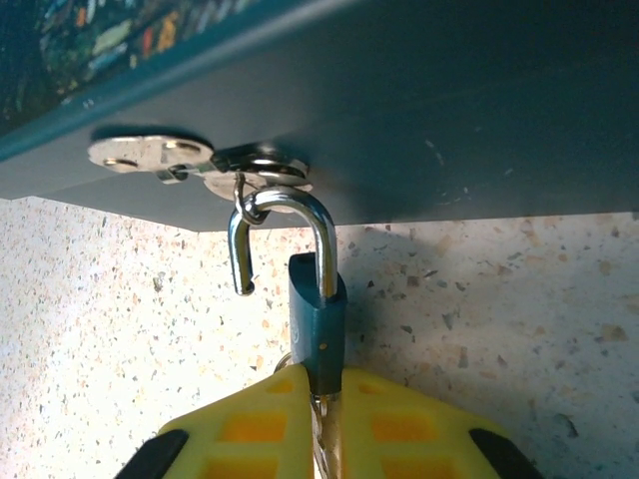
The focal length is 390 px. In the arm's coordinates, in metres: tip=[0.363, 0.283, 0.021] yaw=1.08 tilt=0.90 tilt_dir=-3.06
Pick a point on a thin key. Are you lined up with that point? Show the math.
Thin key: pixel (322, 439)
Going straight down, the gripper lands at: (350, 384)
Error right in the picture ~ -0.004 m
Error up in the picture ~ -0.012 m
Picture right, in the arm's axes = (cos(yaw), sin(yaw)) = (cos(1.08), sin(1.08)) = (0.471, 0.882)
Picture up, in the arm's axes = (-sin(yaw), cos(yaw)) = (-0.882, 0.471)
Move = error right * picture right + error up * picture up = -0.004 * (0.471, 0.882) + (-0.012) * (-0.882, 0.471) = (0.009, -0.009) m
Goal = tip + move = (0.363, 0.283) + (0.009, -0.009) = (0.372, 0.274) m
Length of the move = sqrt(0.009**2 + (-0.009)**2) = 0.013 m
Lined up (within 0.02 m)? 0.013 < 0.02, so yes
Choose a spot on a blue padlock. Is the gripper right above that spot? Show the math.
Blue padlock: pixel (318, 314)
Going straight down, the gripper lands at: (350, 384)
Error right in the picture ~ 0.009 m, after correcting for the viewing angle (in raw pixels, the point is left of the landing spot)
Error up in the picture ~ 0.016 m
Picture right, in the arm's axes = (cos(yaw), sin(yaw)) = (cos(1.08), sin(1.08)) = (0.471, 0.882)
Picture up, in the arm's axes = (-sin(yaw), cos(yaw)) = (-0.882, 0.471)
Move = error right * picture right + error up * picture up = 0.009 * (0.471, 0.882) + 0.016 * (-0.882, 0.471) = (-0.010, 0.015) m
Goal = tip + move = (0.363, 0.283) + (-0.010, 0.015) = (0.353, 0.298) m
Length of the move = sqrt((-0.010)**2 + 0.015**2) = 0.018 m
Lined up (within 0.02 m)? 0.018 < 0.02, so yes
